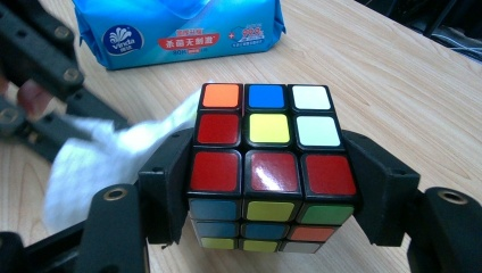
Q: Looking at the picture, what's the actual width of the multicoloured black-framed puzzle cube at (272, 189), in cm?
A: ~4.9 centimeters
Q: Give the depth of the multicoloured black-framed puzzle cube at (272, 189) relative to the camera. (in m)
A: ~0.070 meters
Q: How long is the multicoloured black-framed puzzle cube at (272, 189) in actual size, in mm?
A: ~69 millimeters
